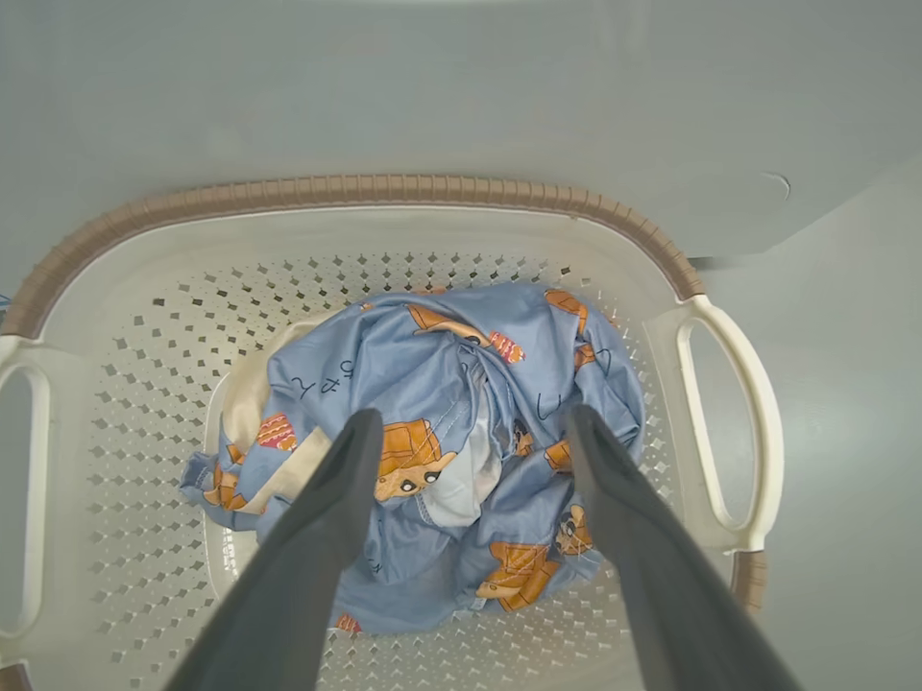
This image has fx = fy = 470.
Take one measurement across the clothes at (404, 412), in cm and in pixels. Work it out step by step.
Actual size ≈ 19.2 cm
Opposite edges: (379, 295), (448, 618)
Size in pixels = √((448 - 379)² + (618 - 295)²) = 330 px
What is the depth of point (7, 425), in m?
0.30
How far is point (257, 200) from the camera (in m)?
0.20
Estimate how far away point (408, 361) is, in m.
0.24
